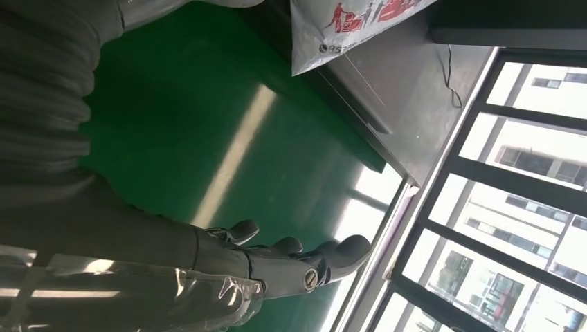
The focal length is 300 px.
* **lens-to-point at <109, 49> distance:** 244 millimetres
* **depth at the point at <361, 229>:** 658 millimetres
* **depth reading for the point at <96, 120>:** 254 millimetres
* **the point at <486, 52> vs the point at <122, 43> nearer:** the point at <122, 43>
